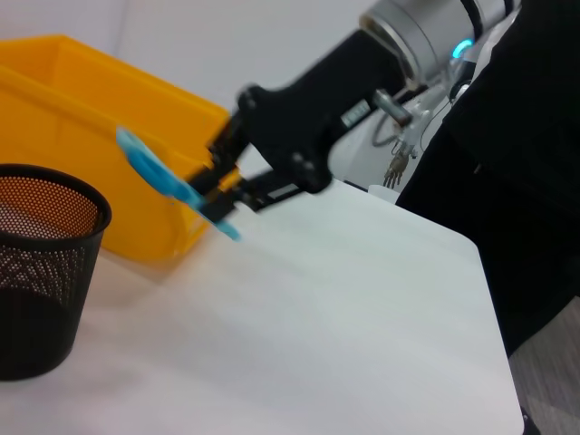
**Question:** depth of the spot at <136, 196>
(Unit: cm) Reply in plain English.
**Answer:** The camera sees the spot at <136, 196> at a depth of 44 centimetres.

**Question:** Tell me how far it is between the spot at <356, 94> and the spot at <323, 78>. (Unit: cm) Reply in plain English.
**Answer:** The distance from the spot at <356, 94> to the spot at <323, 78> is 2 centimetres.

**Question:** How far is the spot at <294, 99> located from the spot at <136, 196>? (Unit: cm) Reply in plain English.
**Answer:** Going straight from the spot at <294, 99> to the spot at <136, 196> covers 17 centimetres.

